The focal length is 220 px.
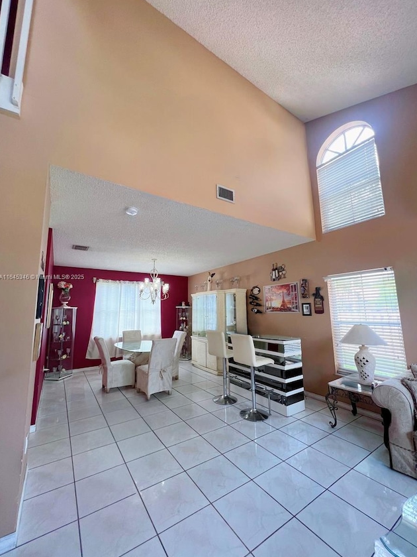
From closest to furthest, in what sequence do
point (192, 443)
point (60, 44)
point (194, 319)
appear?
point (60, 44) → point (192, 443) → point (194, 319)

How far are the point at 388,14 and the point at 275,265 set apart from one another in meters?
3.38

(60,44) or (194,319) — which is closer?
(60,44)

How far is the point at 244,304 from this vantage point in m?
5.08

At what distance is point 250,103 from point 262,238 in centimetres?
199

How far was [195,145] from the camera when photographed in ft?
8.64

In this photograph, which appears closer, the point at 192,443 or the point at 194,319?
the point at 192,443

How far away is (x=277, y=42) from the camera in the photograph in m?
2.77

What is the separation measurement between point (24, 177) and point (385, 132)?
4.35 metres

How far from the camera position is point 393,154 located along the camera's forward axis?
3.03 meters

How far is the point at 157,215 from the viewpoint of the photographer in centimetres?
275

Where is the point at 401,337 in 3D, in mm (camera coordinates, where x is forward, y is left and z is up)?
(2843, -2460, -745)

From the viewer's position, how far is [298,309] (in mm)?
4031

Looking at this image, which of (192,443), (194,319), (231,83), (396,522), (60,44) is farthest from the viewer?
(194,319)

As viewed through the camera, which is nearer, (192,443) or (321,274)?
(192,443)

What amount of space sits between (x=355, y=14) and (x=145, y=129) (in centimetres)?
257

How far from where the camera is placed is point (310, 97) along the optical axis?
11.5 feet

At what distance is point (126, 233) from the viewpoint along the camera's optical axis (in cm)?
336

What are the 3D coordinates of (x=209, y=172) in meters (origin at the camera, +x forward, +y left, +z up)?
(2.69, -0.01, 1.27)

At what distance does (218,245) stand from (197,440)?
2858 mm

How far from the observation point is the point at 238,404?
3.57 m

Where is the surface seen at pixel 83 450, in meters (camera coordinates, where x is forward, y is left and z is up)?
(2.45, 1.36, -1.86)

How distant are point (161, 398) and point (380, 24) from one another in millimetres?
5698
